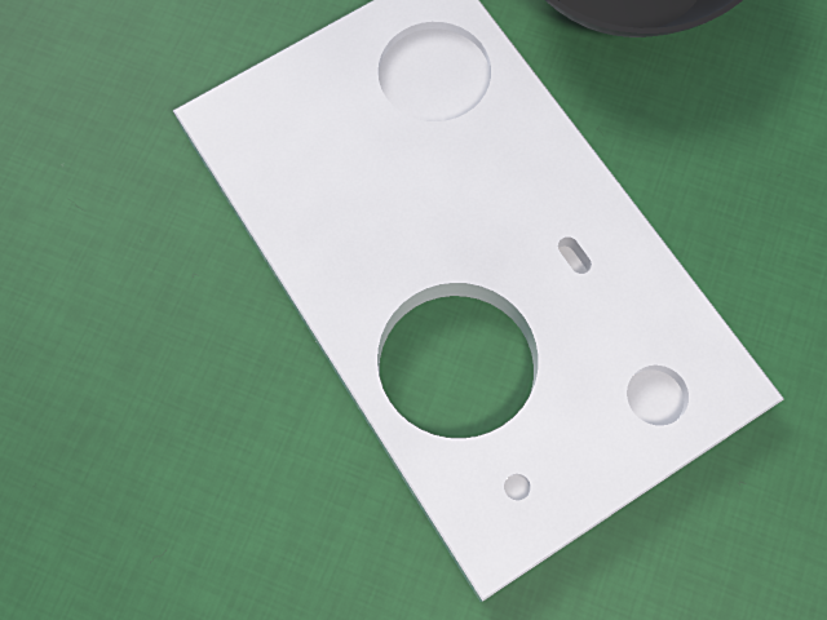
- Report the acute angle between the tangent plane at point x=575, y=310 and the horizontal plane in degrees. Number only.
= 0
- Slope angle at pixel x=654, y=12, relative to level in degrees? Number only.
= 0
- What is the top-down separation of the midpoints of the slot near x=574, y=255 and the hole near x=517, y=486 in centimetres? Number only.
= 7
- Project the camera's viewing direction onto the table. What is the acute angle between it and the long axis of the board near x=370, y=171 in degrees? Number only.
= 31
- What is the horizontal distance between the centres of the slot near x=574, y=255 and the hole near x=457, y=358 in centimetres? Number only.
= 4
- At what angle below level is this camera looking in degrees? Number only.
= 73
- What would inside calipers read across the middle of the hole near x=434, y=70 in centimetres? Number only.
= 3
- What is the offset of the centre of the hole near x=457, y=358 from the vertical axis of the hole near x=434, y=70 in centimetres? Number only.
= 9
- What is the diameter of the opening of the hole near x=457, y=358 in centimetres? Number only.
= 4
